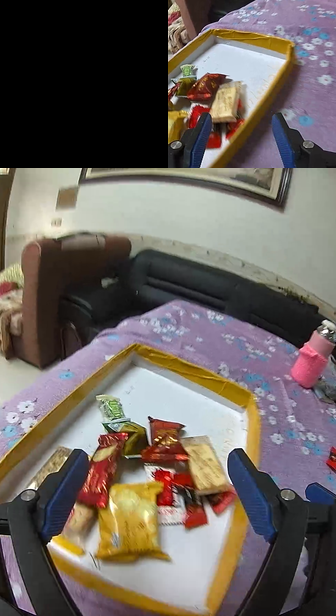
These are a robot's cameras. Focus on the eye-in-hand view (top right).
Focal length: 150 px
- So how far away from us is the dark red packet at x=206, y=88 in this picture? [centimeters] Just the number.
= 22.8
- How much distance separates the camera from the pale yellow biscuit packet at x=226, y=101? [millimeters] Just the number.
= 212
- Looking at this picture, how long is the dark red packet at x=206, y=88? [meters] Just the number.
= 0.057
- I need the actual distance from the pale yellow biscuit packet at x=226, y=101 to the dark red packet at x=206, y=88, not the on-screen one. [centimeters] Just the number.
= 4.0
